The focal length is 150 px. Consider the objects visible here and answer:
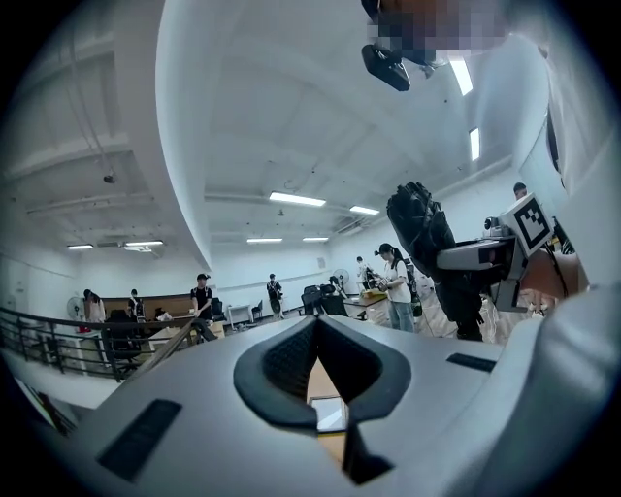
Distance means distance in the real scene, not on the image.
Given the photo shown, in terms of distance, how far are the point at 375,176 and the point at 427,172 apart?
212.9cm

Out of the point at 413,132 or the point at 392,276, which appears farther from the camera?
the point at 413,132

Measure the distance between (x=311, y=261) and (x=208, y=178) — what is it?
17.962ft

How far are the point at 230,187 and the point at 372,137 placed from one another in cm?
343.3

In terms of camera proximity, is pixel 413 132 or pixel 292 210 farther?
pixel 292 210

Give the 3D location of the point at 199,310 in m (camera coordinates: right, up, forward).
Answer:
(-2.223, -1.294, 2.387)

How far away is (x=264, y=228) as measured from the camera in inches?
218.19

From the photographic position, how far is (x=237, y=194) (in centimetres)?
328.9

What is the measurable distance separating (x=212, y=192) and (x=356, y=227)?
17.040 feet

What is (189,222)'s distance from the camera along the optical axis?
1.597 meters

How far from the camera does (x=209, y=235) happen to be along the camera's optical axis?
14.678ft

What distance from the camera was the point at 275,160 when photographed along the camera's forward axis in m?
2.763

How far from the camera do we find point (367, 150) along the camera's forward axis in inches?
117.27

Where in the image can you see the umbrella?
[420, 227]

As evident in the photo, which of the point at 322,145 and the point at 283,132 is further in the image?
the point at 322,145

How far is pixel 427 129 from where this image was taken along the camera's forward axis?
232.3 cm

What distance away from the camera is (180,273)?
4.245m

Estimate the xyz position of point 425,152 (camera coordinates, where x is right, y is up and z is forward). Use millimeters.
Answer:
(3231, 2614, 3073)
